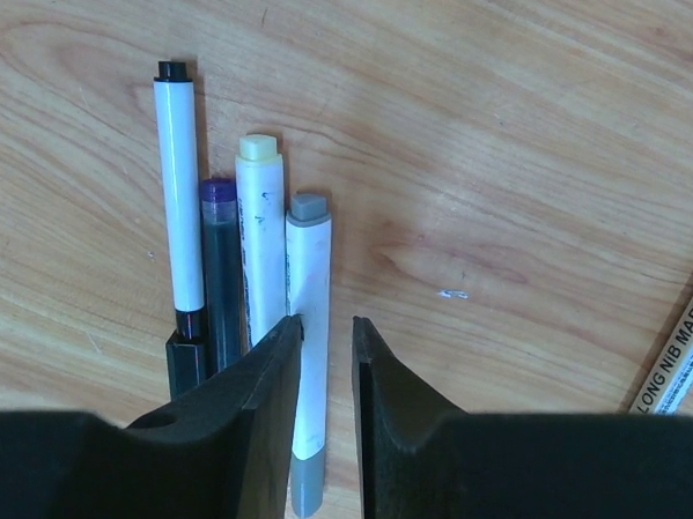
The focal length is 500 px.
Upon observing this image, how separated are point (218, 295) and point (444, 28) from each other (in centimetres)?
9.9

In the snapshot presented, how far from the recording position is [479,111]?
13.7 centimetres

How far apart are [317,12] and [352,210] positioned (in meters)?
0.054

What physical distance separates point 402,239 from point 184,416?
0.304 feet

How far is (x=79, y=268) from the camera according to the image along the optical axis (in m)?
0.158

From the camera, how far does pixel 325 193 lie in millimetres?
146

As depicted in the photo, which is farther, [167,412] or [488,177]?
[488,177]

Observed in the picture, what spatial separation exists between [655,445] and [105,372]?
0.585ft

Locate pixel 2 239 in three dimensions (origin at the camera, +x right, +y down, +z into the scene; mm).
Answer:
(-108, -6, 155)

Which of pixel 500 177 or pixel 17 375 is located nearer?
pixel 500 177

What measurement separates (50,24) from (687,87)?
0.171m

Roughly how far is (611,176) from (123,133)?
0.461 ft

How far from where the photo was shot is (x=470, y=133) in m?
0.139

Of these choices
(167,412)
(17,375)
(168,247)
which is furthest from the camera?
(17,375)

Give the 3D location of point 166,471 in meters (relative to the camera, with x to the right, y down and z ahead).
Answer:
(-0.017, 0.020, 0.046)

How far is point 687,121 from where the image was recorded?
0.448 ft

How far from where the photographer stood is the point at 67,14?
12.9cm

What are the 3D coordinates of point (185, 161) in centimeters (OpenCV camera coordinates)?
(-4.4, -2.7, 13.6)

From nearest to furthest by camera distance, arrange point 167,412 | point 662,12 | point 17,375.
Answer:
point 167,412
point 662,12
point 17,375

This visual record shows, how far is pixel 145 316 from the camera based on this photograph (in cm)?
16.4

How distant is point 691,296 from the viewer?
0.158 meters

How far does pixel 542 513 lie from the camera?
2.9 cm

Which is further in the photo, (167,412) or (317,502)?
(317,502)
